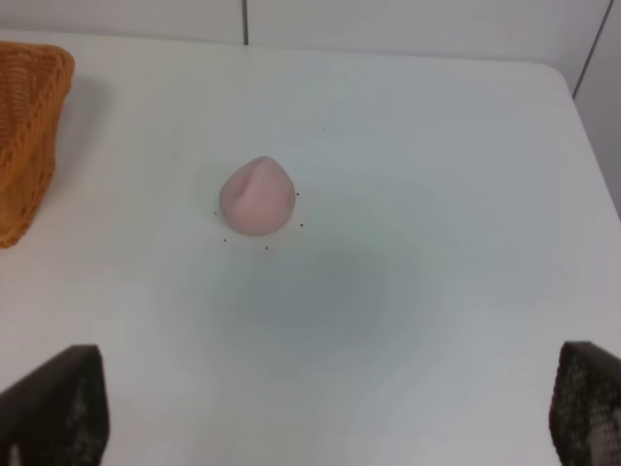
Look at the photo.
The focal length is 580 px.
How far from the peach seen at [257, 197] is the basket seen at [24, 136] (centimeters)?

18 centimeters

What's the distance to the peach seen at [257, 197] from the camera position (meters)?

0.47 meters

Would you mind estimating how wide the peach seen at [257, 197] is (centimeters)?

7 centimeters

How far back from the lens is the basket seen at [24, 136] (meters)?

0.46 meters

